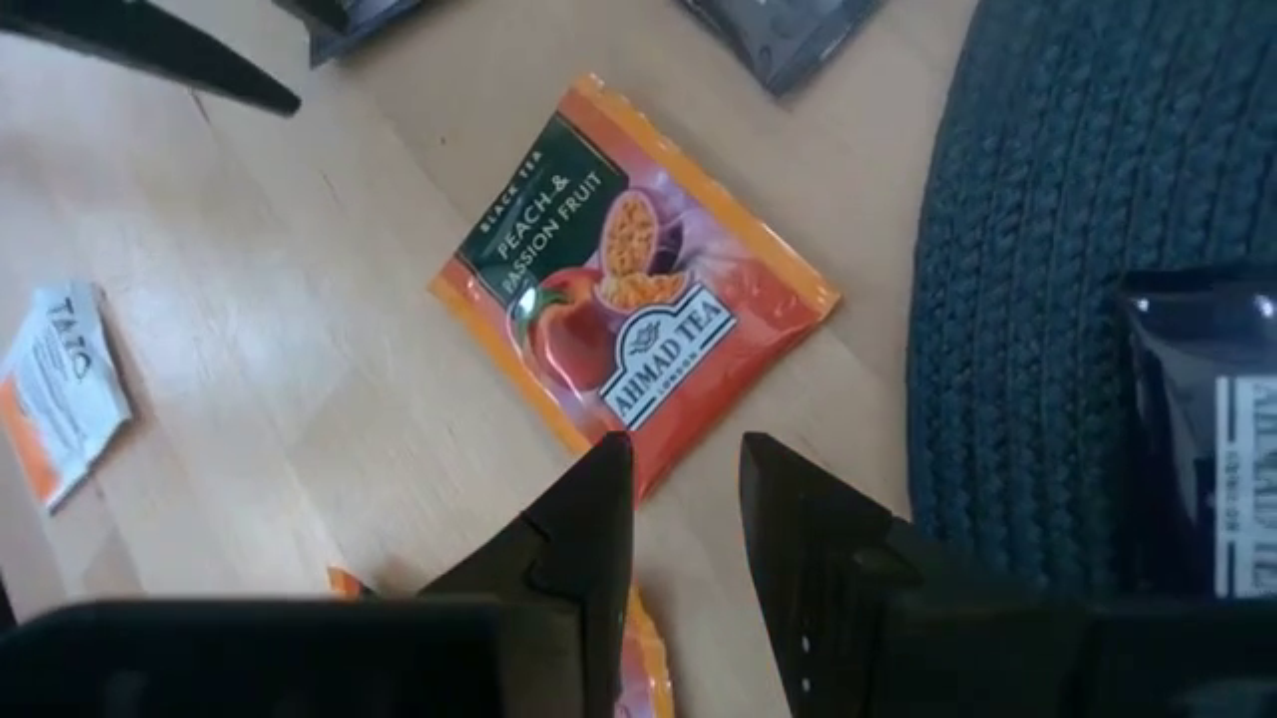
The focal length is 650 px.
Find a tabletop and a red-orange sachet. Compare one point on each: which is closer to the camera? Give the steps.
Tabletop: at (280, 379), depth ~ 19.8 cm
Red-orange sachet: at (637, 284), depth ~ 13.9 cm
Comparison: 13.9 < 19.8
Closer: red-orange sachet
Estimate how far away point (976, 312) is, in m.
0.111
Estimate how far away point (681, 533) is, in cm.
13.7
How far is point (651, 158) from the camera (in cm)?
14.0
